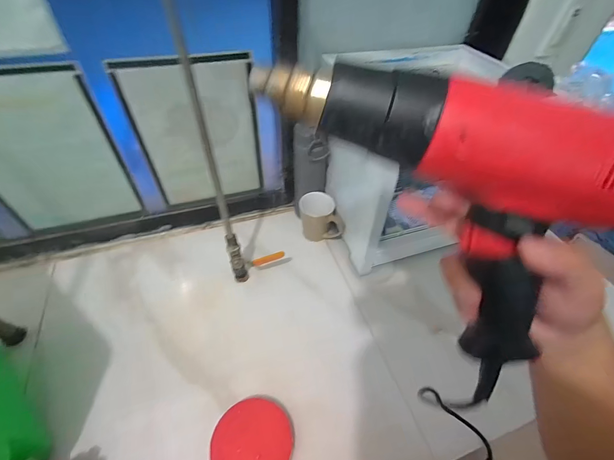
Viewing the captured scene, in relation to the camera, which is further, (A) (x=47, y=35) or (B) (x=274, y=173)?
(B) (x=274, y=173)

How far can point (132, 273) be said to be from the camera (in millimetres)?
664

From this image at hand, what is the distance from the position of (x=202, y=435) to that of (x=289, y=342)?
202 millimetres

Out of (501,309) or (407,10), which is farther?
(407,10)

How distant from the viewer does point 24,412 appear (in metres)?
0.465

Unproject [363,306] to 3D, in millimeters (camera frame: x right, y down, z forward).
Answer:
(118, 160, 621)

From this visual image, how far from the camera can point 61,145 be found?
54.7cm

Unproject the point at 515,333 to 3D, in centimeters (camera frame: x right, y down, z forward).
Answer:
(16.5, 8.2, 23.5)

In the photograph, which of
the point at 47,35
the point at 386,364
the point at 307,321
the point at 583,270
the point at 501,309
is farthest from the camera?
the point at 307,321

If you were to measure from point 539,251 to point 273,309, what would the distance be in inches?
20.45

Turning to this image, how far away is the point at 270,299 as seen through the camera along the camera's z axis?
2.115 feet

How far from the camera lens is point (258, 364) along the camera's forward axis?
563mm

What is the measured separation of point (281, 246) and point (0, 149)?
0.535 m

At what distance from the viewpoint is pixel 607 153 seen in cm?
16.3

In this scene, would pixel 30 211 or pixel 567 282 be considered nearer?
pixel 567 282

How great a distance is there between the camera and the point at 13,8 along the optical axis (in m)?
0.400

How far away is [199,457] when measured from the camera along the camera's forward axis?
45.6 centimetres

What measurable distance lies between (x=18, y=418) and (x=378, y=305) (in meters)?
0.610

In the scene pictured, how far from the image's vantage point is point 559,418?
10.61 inches

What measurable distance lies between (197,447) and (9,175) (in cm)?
57.8

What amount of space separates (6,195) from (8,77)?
0.777ft

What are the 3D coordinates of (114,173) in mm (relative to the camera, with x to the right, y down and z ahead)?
(-386, -113, 610)

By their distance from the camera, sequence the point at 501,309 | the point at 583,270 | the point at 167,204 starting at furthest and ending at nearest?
the point at 167,204, the point at 501,309, the point at 583,270
